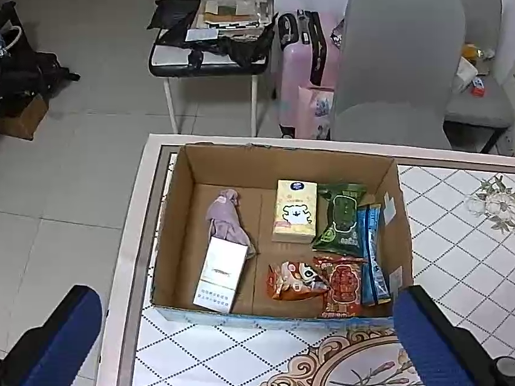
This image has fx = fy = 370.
Q1. From the yellow tissue pack at x=294, y=210 to the pink suitcase at x=306, y=60: what is the 3D move in camera-relative left/right, up/down and forward/back? No need to be exact.
A1. 5 inches to the right / 18 inches up / 26 inches forward

Q2. which way does the pink suitcase at x=306, y=60 move in the image to get to the white pack at x=223, y=275, up or down?
A2. down

Q3. State which way the green wipes pack at x=341, y=216 must move sideways for it to be horizontally centred in the photo.
A3. left

Q4. In terms of the image's left and right, which way does the green wipes pack at x=341, y=216 go to reach the purple cloth at x=227, y=221?
A4. left

Q5. Image-space vertical direction needed to move the green wipes pack at x=341, y=216 onto the pink suitcase at x=306, y=60: up or down?
A5. up

Q6. Answer right or left: where is the open cardboard box at x=182, y=206 relative to the yellow tissue pack at x=294, y=210 in the photo?
A6. left

Q7. Is the yellow tissue pack at x=294, y=210 too wide to fit in the gripper, which opens to 1.1 inches? (Y/N)
A7. Y

